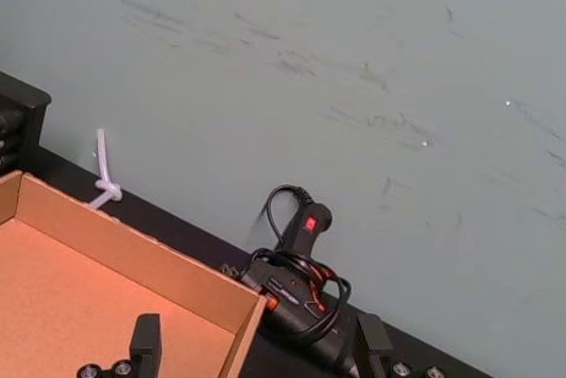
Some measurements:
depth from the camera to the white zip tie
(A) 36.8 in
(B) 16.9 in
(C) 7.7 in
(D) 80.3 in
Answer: B
